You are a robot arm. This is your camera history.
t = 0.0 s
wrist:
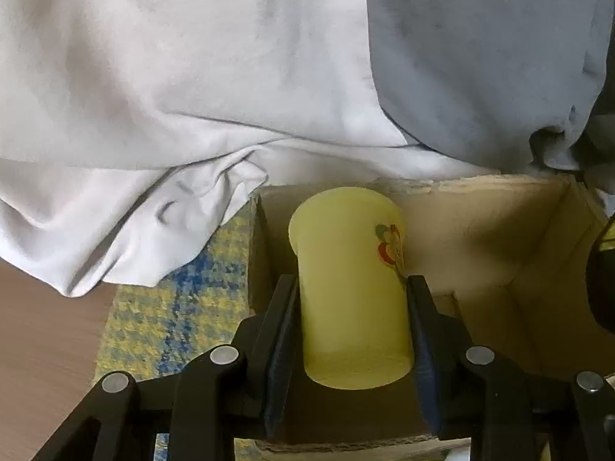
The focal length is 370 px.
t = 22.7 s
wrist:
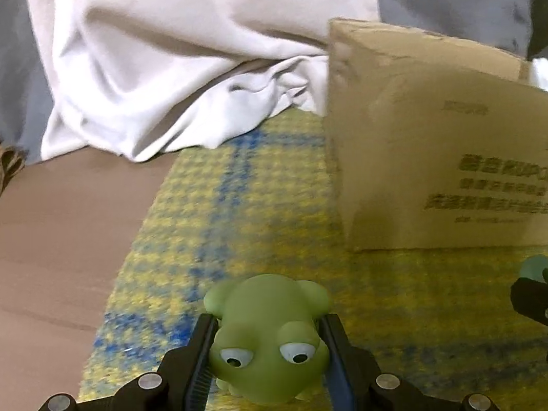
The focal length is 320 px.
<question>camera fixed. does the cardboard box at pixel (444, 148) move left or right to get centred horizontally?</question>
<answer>left</answer>
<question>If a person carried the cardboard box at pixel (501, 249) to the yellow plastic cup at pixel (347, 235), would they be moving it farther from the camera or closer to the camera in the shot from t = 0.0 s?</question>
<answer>closer</answer>
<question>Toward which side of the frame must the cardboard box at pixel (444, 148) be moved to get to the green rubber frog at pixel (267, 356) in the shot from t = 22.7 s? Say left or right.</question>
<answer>left</answer>
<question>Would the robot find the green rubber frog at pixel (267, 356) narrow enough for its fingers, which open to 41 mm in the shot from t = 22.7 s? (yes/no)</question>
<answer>yes</answer>
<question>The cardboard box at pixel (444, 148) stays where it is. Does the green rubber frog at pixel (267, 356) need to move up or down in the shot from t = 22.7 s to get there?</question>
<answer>up</answer>
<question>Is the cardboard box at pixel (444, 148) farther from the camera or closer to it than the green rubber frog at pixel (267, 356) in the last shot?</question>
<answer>farther</answer>
